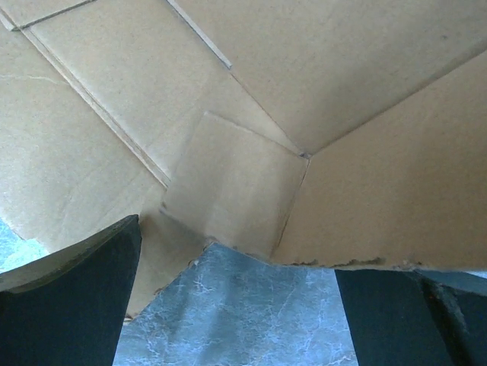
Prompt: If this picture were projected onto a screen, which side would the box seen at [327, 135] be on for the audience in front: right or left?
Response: right

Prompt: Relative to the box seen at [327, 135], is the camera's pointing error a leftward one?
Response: yes

